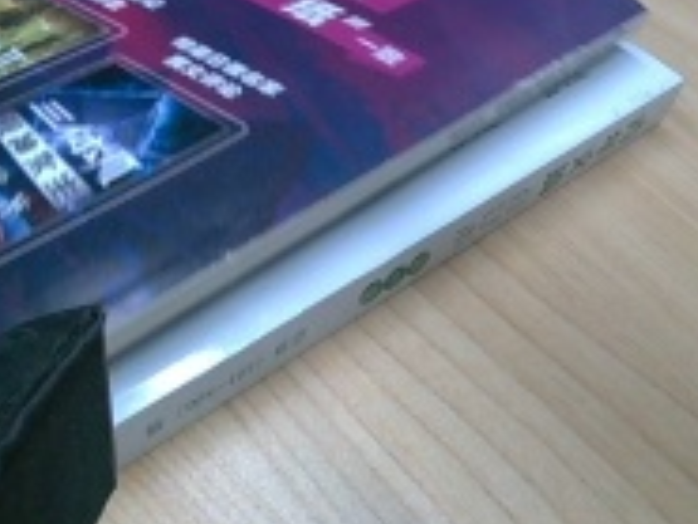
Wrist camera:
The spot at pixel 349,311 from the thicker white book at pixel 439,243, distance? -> 2.8 cm
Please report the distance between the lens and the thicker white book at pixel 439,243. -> 19.3 cm
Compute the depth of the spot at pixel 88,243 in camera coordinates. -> 16.2 cm
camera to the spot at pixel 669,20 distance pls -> 28.2 cm
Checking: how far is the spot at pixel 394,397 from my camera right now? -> 17.8 cm
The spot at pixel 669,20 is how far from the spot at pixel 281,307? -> 18.9 cm
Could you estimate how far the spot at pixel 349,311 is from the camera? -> 18.5 cm
